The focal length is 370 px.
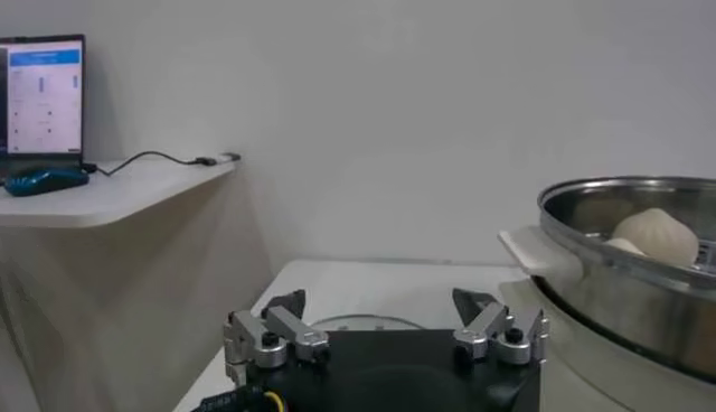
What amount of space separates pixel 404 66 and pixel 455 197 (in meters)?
0.256

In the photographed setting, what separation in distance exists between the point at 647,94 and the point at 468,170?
0.994 ft

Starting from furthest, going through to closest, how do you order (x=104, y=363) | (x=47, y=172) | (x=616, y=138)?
(x=104, y=363)
(x=616, y=138)
(x=47, y=172)

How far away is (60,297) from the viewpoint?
3.134ft

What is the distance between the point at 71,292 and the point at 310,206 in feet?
2.313

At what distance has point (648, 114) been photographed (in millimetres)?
601

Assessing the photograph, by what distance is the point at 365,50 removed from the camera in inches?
25.90

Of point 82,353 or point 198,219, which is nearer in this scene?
point 198,219

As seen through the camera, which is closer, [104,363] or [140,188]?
[140,188]

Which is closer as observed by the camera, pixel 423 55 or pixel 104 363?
pixel 423 55

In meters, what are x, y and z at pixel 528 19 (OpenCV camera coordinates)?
(0.278, -0.314, 0.597)

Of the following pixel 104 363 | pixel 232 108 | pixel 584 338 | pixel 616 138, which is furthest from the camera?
pixel 104 363

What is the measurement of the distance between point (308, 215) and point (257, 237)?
129 millimetres

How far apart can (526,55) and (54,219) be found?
0.712 meters

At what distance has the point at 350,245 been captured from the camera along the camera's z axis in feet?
2.515

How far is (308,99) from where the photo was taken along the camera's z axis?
2.300 ft

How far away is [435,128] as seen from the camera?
67.1cm

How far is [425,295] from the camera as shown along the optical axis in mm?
628

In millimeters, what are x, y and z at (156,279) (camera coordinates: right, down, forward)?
(-485, 161, 880)

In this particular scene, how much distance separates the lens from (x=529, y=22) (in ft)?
1.964

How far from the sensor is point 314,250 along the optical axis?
0.785 meters

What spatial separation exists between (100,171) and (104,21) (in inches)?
12.54

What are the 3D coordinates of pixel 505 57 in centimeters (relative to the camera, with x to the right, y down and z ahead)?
(24.8, -26.0, 61.9)
